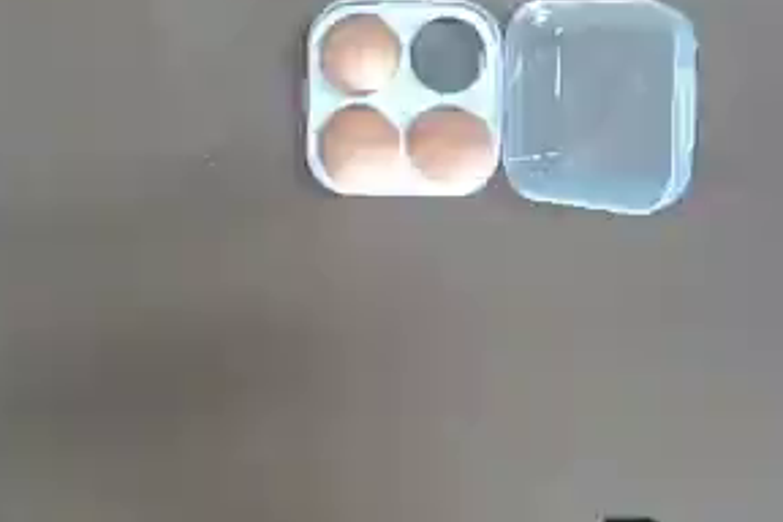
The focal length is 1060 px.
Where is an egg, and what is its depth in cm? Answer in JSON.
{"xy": [360, 53], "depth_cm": 54.6}
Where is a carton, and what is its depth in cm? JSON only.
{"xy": [498, 104], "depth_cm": 55.6}
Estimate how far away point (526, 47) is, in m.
0.555
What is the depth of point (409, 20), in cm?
55.4
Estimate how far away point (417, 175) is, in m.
0.550
